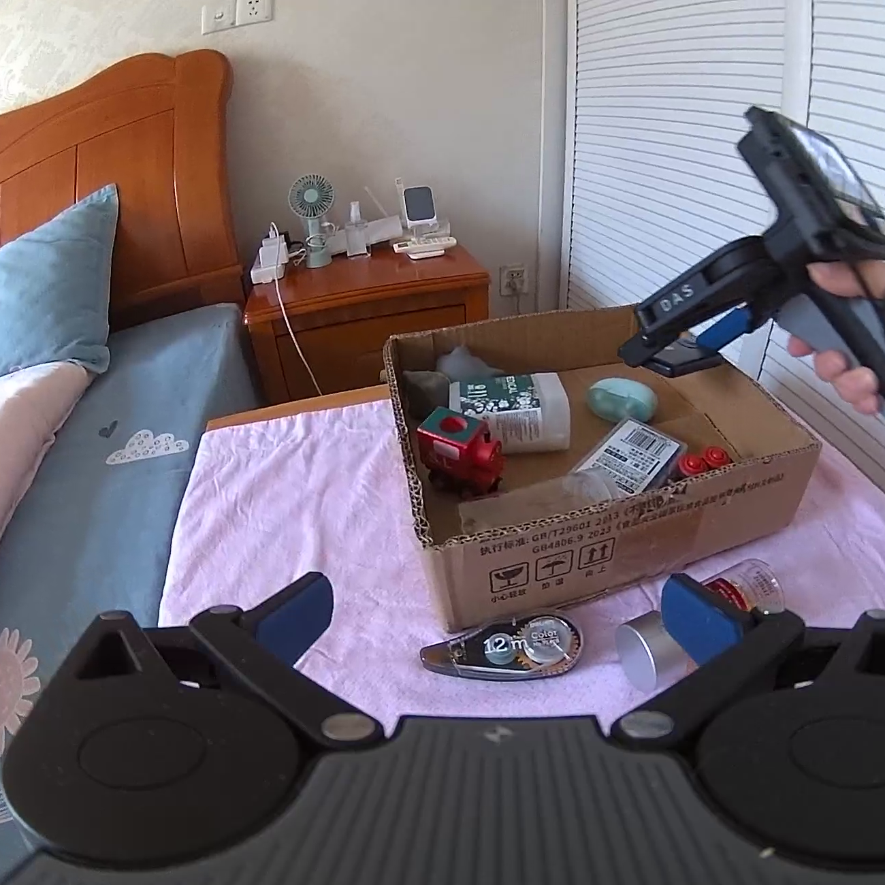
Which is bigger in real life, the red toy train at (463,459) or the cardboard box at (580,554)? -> the cardboard box
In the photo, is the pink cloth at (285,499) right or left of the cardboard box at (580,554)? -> left
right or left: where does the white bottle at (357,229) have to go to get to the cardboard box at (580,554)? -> right
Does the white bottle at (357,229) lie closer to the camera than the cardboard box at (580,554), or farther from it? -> farther
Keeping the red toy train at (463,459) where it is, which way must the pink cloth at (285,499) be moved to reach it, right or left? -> right
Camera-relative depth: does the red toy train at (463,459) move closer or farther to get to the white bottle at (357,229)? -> farther
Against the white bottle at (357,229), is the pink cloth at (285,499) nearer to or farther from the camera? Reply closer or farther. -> closer
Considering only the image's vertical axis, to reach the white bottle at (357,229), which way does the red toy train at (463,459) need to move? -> up
